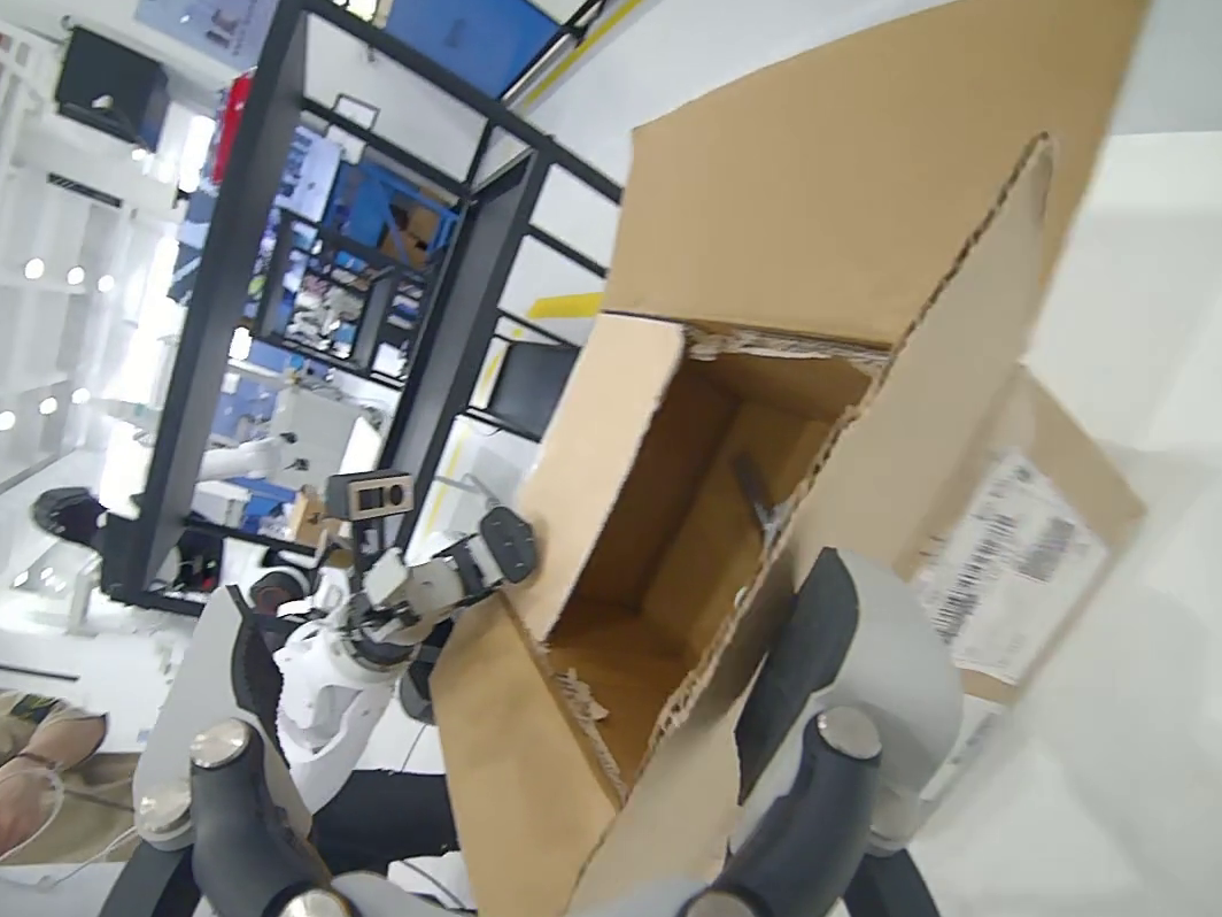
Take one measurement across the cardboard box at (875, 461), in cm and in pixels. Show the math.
Real size ≈ 32.6 cm
Opposite edges: (582, 351), (1115, 551)
Size in the image = √((1115 − 582)² + (551 − 351)²) = 569 px
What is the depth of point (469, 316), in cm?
78.3
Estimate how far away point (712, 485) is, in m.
0.49
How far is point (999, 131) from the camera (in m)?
0.17
